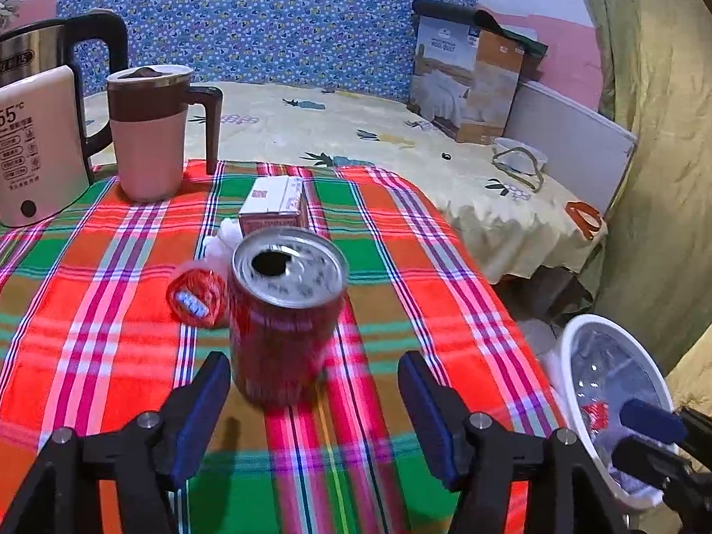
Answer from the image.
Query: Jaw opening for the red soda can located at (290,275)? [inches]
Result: 1.7
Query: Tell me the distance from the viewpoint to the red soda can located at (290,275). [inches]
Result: 5.0
